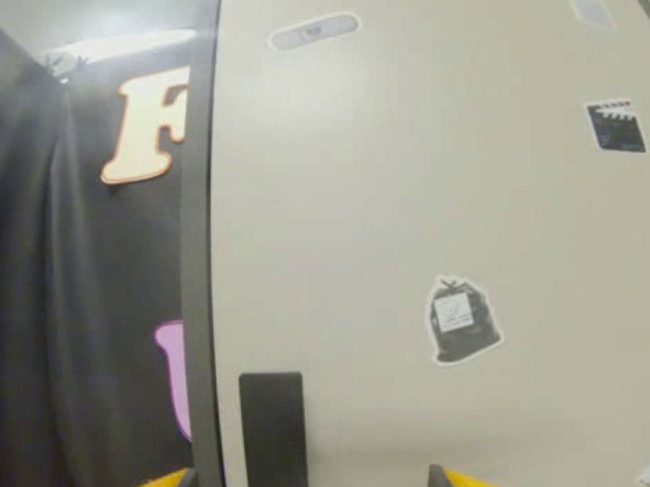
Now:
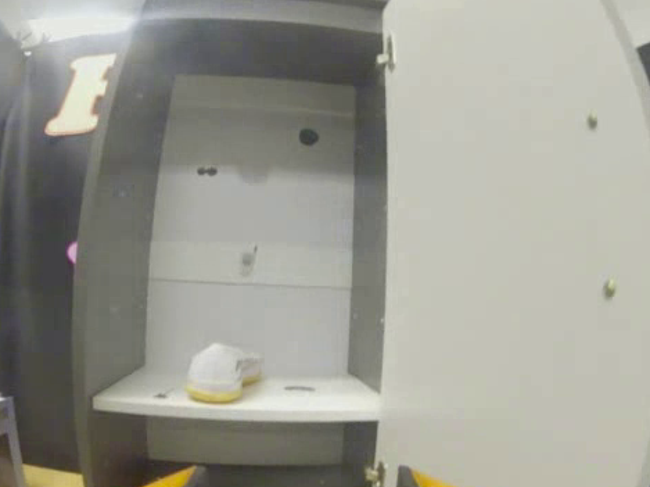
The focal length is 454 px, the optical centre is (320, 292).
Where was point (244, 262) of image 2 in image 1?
hidden
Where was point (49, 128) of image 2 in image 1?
[105, 173]
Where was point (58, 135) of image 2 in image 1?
[119, 182]
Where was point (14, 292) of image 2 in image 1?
[93, 373]
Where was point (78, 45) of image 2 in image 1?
[124, 65]
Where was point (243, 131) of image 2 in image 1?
hidden
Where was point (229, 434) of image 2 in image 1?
out of view
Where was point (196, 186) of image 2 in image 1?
hidden
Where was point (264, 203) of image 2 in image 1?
hidden
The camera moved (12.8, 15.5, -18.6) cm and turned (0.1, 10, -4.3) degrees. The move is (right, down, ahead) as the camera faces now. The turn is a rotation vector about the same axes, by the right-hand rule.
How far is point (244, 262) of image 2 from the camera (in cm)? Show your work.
Same point in image 1: hidden, so can't triangulate
Depth by eye ≈ 75.0 cm
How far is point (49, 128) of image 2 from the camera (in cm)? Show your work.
Same point in image 1: (105, 173)
Lens distortion: too large to triangulate
Depth by eye ≈ 99.5 cm
